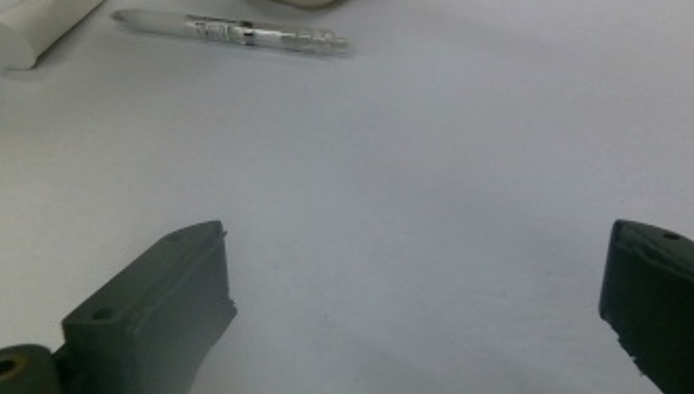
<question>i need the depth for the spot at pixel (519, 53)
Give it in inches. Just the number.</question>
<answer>8.9</answer>
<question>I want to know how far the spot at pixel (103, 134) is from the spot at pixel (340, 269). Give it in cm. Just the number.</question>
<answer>13.2</answer>
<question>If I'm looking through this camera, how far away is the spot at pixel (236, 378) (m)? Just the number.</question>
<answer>0.128</answer>
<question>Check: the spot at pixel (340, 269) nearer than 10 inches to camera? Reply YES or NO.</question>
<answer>YES</answer>
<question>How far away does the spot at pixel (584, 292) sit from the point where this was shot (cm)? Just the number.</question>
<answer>13.5</answer>
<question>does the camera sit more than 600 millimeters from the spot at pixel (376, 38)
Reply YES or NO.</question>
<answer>NO</answer>
